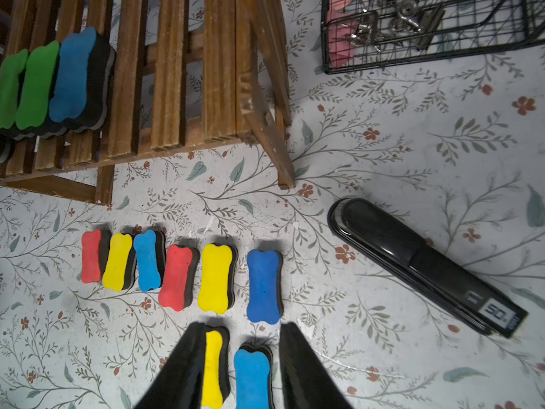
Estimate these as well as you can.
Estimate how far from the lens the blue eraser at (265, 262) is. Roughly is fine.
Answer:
approximately 10 in
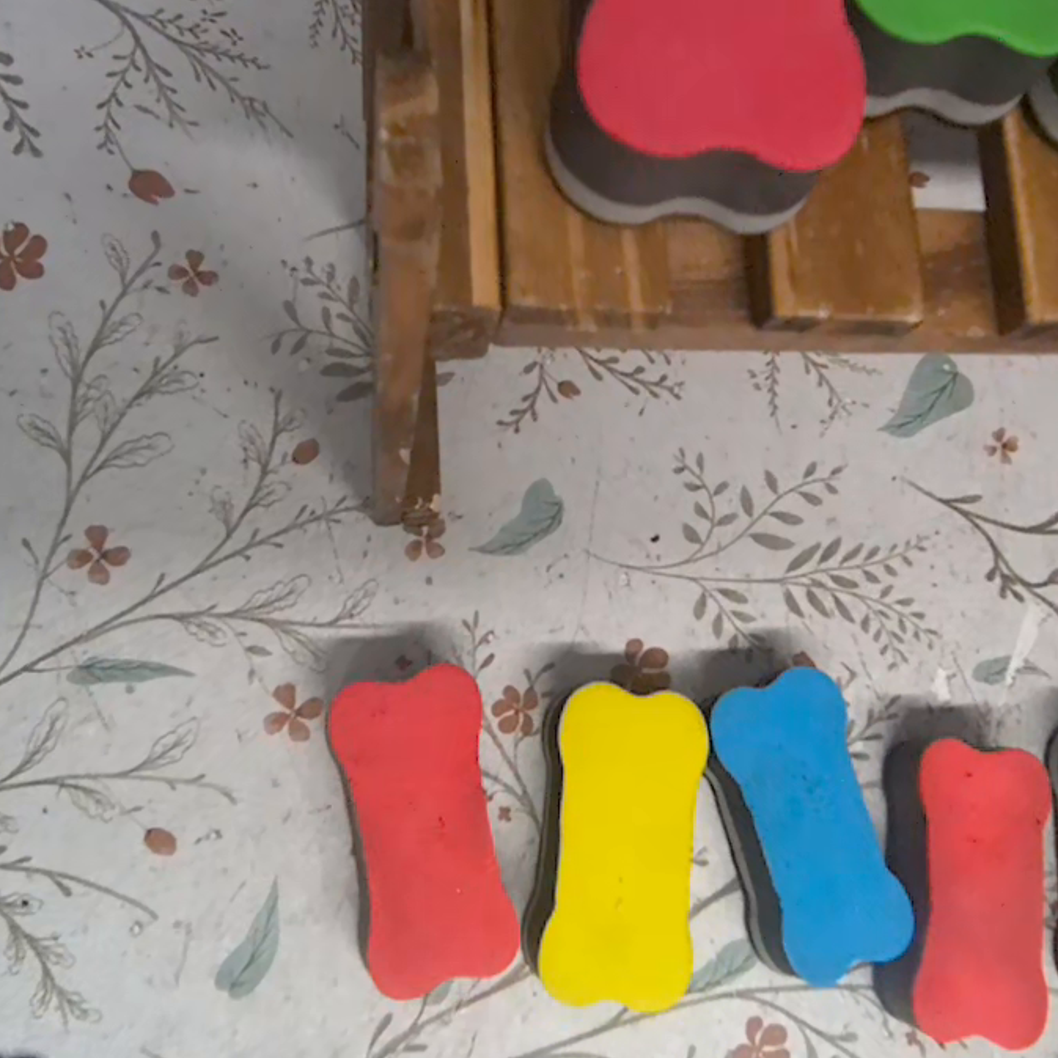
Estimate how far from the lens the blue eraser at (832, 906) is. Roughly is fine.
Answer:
approximately 10 in
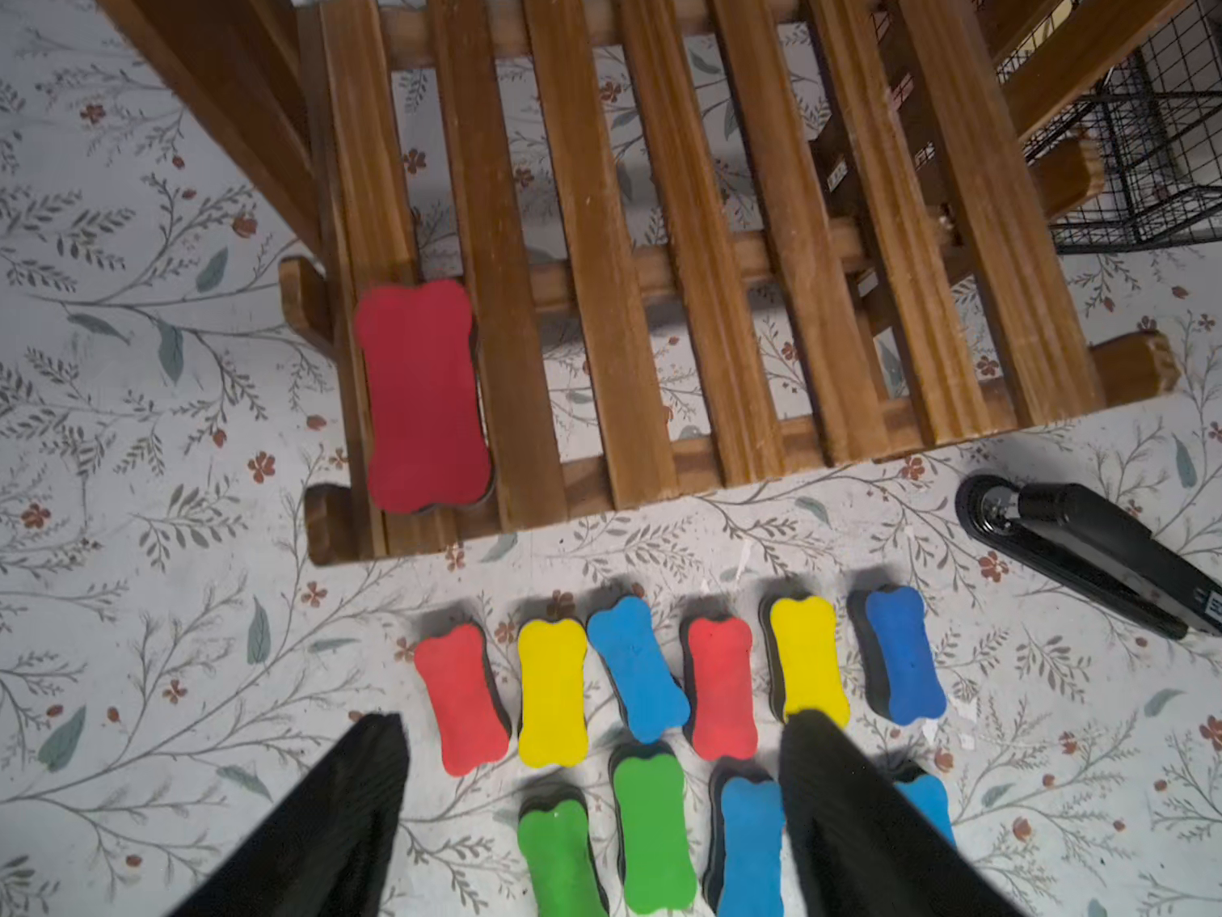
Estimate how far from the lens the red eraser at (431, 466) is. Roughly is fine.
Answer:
approximately 7 in
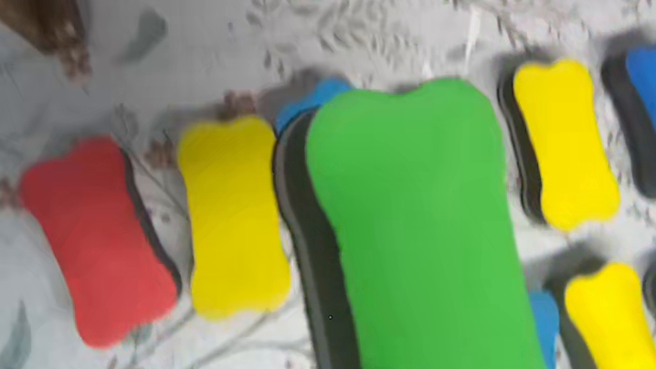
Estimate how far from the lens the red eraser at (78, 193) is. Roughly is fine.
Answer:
approximately 9 in
